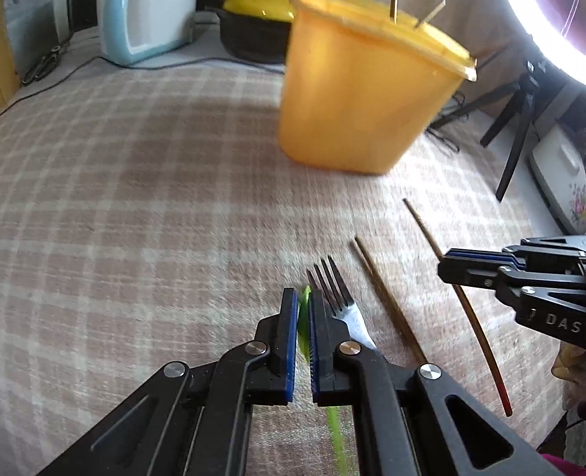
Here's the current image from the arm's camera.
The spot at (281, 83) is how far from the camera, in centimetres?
It's roughly 28.6 cm from the lens.
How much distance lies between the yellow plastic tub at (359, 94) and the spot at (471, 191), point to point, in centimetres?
Roughly 22.3 cm in a straight line.
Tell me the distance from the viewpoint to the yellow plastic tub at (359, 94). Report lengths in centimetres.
Around 15.1 cm.
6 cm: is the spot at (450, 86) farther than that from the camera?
yep
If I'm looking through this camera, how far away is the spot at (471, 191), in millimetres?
The depth is 272 mm.
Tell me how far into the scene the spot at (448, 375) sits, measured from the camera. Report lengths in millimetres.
Estimated at 60 mm.
